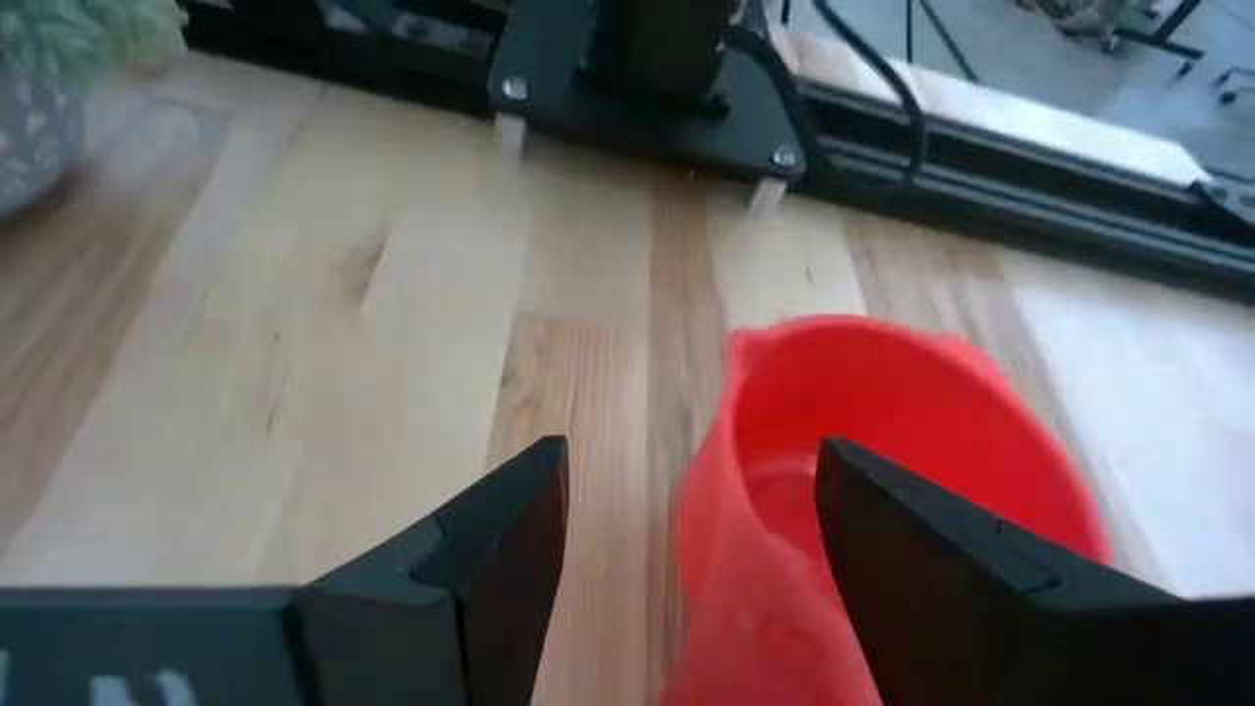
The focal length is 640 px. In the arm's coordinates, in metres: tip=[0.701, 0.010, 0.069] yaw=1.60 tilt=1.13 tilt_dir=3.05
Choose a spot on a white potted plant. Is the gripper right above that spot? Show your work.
White potted plant: at (71, 40)
Spot straight below the gripper: (615, 603)
Offset right in the image ≈ -0.139 m
Offset up in the image ≈ 0.084 m
Image right, in the arm's axes = (cos(yaw), sin(yaw)) = (cos(1.60), sin(1.60)) = (-0.029, 1.000)
Image up, in the arm's axes = (-sin(yaw), cos(yaw)) = (-1.000, -0.029)
Move = offset right × image right + offset up × image up = -0.139 × (-0.029, 1.000) + 0.084 × (-1.000, -0.029) = (-0.080, -0.141) m
New position = tip + move = (0.701, 0.010) + (-0.080, -0.141) = (0.621, -0.131) m
Length of the move = √((-0.080)² + (-0.141)²) = 0.162 m
Lined up (within 0.02 m)? 0.162 ≥ 0.02, so no
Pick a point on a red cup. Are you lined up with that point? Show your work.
Red cup: at (865, 381)
Spot straight below the gripper: (615, 603)
Offset right in the image ≈ 0.058 m
Offset up in the image ≈ 0.050 m
Image right, in the arm's axes = (cos(yaw), sin(yaw)) = (cos(1.60), sin(1.60)) = (-0.029, 1.000)
Image up, in the arm's axes = (-sin(yaw), cos(yaw)) = (-1.000, -0.029)
Move = offset right × image right + offset up × image up = 0.058 × (-0.029, 1.000) + 0.050 × (-1.000, -0.029) = (-0.052, 0.057) m
New position = tip + move = (0.701, 0.010) + (-0.052, 0.057) = (0.649, 0.067) m
Length of the move = √((-0.052)² + 0.057²) = 0.077 m
Lined up (within 0.02 m)? 0.077 ≥ 0.02, so no
